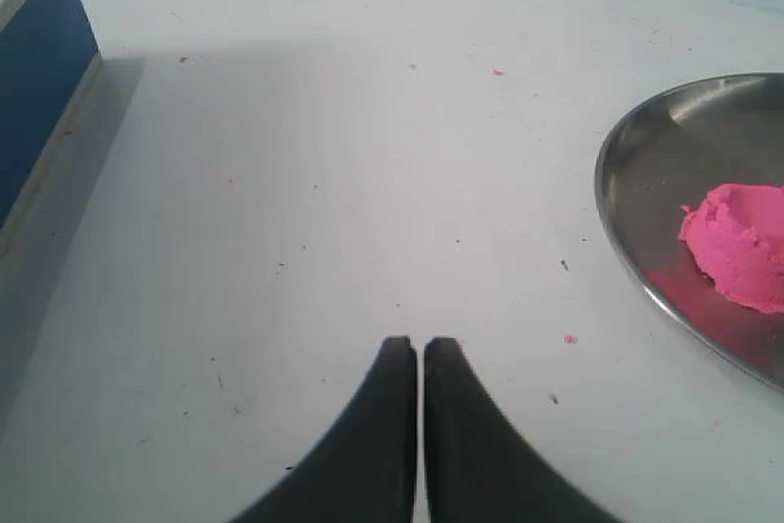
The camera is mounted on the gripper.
Q: How far left or right should I steer the arm to line up with the blue box at (32, 75), in inches? Round it. Number only. Count right as positive.
A: -9
Q: sideways move needed to align with the pink dough at (763, 242), in inches? Round it. Number only. Positive means right.
A: +6
Q: Which direction and how far sideways to align the fingertips with the plate at (647, 137), in inches? Round it. Number only. Count right as positive.
A: +5
Q: gripper pushed 5.2 in where it points... still short of the blue box at (32, 75)?
A: yes
Q: What's the approach-axis offset to the plate at (647, 137) from the fingertips, in inches? Round it. Number only.
A: 11
